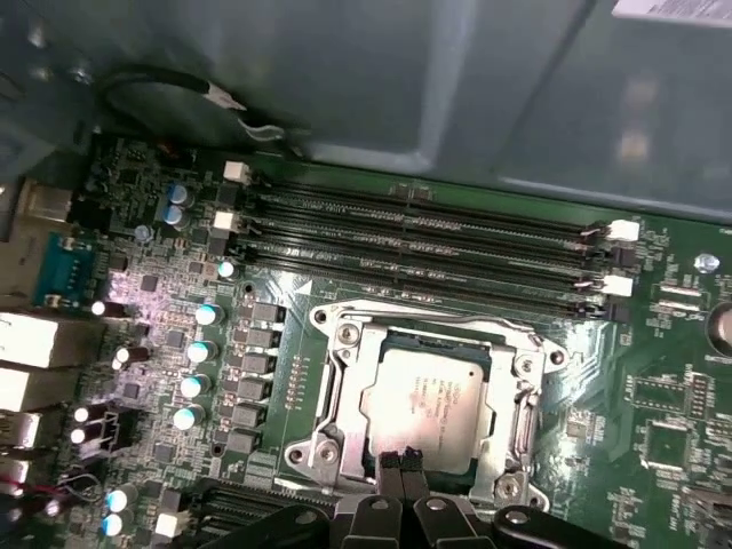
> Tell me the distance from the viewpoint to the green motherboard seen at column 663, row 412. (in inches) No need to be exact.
7
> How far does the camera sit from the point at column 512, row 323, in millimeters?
176
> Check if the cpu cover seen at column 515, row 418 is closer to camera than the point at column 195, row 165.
Yes.
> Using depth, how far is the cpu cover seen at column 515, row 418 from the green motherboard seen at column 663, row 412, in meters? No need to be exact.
0.06
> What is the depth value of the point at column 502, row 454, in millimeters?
167
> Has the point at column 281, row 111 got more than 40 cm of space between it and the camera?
No.
